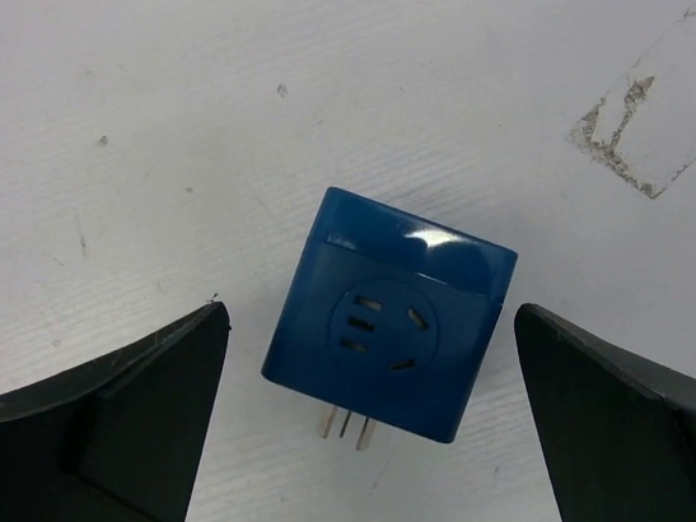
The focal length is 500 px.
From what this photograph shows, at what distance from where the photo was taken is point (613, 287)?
19.5 cm

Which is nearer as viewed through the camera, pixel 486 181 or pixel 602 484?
pixel 602 484

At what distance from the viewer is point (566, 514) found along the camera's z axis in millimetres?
109

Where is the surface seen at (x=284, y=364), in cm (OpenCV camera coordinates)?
(-1.8, 2.9, 14.3)

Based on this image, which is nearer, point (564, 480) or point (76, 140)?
point (564, 480)

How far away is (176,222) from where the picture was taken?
204 millimetres

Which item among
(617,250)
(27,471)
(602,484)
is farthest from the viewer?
(617,250)

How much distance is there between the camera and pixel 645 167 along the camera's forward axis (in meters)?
0.19

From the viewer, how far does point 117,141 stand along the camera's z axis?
0.674 ft

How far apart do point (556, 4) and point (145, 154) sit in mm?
177

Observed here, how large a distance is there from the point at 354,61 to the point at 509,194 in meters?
0.08

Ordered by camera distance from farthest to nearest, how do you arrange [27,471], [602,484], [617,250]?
1. [617,250]
2. [602,484]
3. [27,471]

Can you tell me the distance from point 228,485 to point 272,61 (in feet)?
0.56

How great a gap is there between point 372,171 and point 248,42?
0.236ft

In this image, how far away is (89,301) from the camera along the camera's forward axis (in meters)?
0.21

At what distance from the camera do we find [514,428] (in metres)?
0.20

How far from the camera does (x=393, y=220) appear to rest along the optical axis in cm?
14.0

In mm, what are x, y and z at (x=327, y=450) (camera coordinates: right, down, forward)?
(-8, 76, 201)

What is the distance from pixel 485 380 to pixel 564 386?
9.0 cm

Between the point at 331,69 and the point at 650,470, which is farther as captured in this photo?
the point at 331,69

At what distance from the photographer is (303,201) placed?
0.20 meters

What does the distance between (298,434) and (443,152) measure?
0.13 metres

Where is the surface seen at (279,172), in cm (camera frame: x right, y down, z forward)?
(-2.7, -3.5, 20.2)
